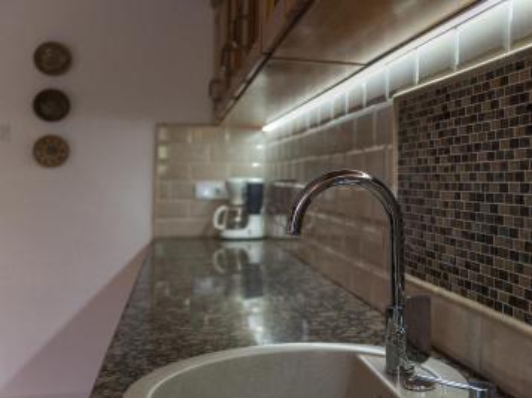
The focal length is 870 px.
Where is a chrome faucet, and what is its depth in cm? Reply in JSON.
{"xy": [397, 254], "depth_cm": 129.8}
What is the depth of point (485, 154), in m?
1.30
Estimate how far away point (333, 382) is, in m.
1.47
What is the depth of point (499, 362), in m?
1.26
